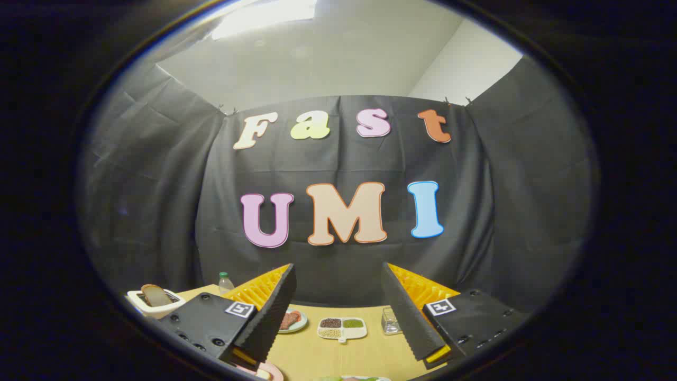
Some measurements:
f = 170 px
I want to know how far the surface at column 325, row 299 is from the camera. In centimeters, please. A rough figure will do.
67 centimeters
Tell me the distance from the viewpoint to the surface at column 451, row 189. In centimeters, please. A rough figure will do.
74 centimeters
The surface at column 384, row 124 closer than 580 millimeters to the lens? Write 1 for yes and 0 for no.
0
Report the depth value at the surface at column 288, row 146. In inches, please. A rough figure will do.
34 inches
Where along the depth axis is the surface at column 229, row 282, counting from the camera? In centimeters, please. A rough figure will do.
44 centimeters
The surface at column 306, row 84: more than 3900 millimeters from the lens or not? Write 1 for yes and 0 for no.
0
